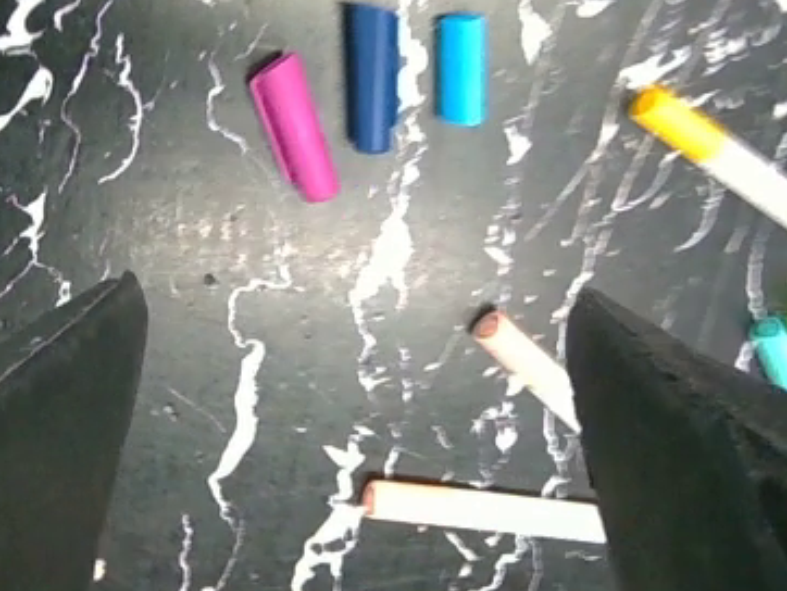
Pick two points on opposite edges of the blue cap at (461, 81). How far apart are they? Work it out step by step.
Real size ≈ 3.1 cm
Edges: (461, 14), (461, 124)
Size in the image = 124 − 14 = 110 px
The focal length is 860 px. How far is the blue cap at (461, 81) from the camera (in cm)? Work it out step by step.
Depth = focal length × real size ÷ size in the image = 860 × 3.1 ÷ 110 = 24.2 cm
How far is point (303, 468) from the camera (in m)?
0.276
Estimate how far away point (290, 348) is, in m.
0.262
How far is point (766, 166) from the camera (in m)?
0.287
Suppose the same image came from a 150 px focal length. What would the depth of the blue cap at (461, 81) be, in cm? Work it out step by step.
Depth = focal length × real size ÷ size in the image = 150 × 3.1 ÷ 110 = 4.2 cm
